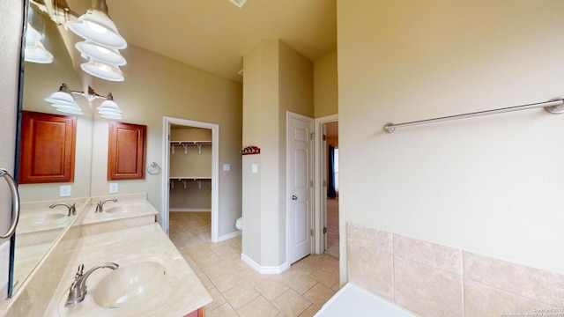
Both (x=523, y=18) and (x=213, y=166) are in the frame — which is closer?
(x=523, y=18)

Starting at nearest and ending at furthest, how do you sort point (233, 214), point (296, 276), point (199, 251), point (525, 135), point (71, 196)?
point (525, 135) < point (71, 196) < point (296, 276) < point (199, 251) < point (233, 214)

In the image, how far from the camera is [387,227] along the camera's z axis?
1.05m

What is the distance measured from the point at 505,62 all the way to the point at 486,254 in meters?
0.80

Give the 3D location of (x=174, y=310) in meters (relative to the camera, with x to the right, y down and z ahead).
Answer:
(-0.44, 0.61, 0.75)

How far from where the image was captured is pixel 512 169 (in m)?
0.74

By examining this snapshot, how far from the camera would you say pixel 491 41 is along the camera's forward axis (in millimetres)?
782

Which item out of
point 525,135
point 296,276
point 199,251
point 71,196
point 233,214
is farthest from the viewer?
point 233,214

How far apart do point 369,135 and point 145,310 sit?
1.37 meters

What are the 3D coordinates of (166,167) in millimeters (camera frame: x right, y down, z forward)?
(-1686, 136, 2730)

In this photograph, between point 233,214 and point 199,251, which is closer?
point 199,251

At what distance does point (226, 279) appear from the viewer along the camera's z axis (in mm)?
2160

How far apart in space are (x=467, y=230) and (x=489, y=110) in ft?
1.71

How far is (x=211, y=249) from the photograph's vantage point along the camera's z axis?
2.87 meters

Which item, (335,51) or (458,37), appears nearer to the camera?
(458,37)

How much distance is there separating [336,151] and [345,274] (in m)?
6.57

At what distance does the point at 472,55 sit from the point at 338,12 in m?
0.87

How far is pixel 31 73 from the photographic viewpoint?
707mm

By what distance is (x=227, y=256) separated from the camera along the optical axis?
268 centimetres

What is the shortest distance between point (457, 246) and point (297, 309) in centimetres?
148

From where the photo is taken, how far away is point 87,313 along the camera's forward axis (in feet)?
2.41

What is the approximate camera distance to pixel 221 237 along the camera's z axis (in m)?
3.20

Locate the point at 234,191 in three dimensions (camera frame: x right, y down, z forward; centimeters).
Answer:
(-86, 61, 341)
